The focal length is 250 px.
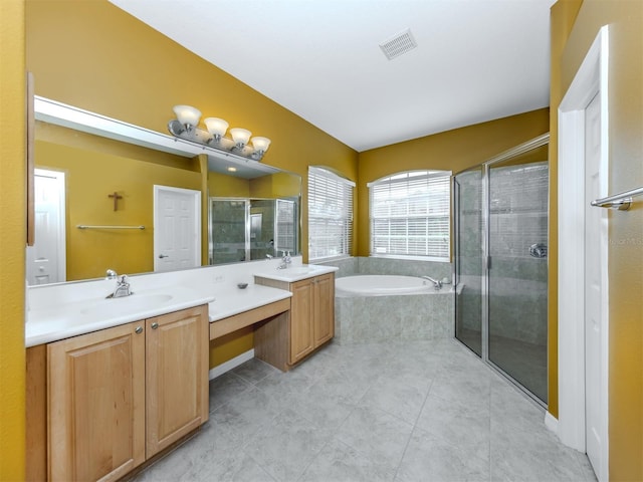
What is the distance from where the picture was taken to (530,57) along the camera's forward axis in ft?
6.85

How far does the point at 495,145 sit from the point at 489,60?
4.55ft

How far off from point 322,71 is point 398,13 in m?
0.78

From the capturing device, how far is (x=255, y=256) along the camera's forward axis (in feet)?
8.25

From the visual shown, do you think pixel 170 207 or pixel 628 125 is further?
pixel 170 207

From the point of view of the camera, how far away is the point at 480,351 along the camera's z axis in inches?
97.7

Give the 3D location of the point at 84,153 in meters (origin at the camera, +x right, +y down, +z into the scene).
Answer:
(-1.40, -0.52, 1.48)

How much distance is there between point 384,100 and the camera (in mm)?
2729

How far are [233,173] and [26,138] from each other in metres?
1.68

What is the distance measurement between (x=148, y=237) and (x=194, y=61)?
146 centimetres

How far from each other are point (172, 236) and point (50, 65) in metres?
1.12

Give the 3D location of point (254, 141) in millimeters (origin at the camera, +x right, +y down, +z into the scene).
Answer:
(-636, -951, 2371)

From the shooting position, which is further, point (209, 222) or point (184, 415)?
point (209, 222)

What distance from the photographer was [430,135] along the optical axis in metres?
3.63

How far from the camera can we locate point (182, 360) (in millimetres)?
1399

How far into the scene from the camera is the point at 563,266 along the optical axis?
145 cm

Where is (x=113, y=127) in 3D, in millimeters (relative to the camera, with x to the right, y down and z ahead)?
(-1333, -729, 1594)

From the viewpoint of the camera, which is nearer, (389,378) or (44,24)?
(44,24)

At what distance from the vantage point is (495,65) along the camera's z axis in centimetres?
218

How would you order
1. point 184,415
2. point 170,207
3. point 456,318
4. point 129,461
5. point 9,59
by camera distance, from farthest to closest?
1. point 456,318
2. point 170,207
3. point 184,415
4. point 129,461
5. point 9,59

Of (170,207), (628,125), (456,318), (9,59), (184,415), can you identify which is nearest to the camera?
(9,59)

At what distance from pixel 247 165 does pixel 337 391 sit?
2123 millimetres

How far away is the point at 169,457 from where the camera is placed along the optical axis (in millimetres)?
1391
